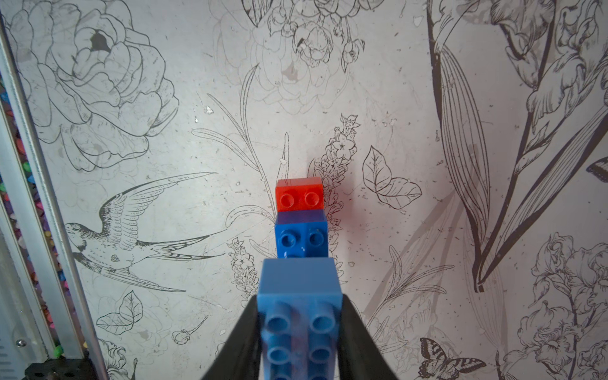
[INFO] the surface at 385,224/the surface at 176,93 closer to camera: The surface at 176,93.
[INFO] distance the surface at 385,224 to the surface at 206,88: 19.9 cm.
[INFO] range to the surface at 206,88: 17.8 cm.
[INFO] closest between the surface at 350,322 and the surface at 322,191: The surface at 350,322.
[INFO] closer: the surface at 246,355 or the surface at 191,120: The surface at 246,355.
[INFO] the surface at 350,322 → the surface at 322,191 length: 7.9 cm.
